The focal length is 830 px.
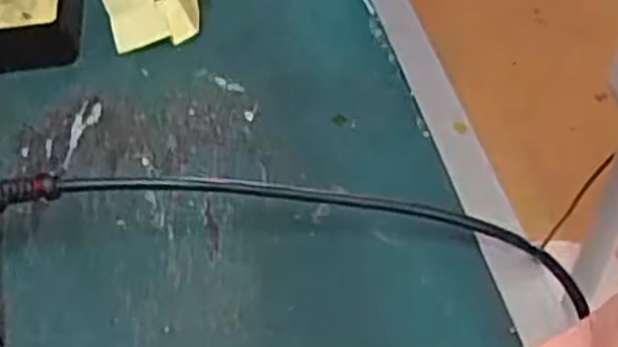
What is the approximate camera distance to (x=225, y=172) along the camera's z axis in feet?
1.191

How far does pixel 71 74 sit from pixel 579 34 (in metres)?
1.308

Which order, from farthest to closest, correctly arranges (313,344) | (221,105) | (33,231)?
1. (221,105)
2. (33,231)
3. (313,344)

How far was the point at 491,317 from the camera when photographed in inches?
12.16

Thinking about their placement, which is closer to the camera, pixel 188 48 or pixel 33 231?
pixel 33 231

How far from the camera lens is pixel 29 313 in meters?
0.319

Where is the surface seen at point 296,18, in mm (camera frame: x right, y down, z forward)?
(-6, -79, 426)

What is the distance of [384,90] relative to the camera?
384 mm

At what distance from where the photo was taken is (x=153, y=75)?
40.1 centimetres

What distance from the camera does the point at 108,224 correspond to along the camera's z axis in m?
0.346

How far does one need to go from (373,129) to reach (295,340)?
108 mm

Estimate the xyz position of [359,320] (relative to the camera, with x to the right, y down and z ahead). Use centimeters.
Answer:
(1.9, 5.5, 31.3)

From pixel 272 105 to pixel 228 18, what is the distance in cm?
6.4

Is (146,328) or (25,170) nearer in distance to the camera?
(146,328)

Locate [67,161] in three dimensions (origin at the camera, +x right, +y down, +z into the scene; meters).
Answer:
(-0.109, -0.005, 0.371)

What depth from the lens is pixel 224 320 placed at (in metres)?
0.316

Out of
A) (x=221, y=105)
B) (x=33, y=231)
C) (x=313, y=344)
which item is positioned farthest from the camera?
(x=221, y=105)

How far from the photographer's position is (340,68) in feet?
1.306

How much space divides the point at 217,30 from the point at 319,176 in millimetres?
106

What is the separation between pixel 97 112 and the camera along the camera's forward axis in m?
0.388

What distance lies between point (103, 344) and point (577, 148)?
121.5cm

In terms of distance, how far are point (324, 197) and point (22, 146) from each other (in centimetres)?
14.9

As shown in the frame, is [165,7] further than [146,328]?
Yes
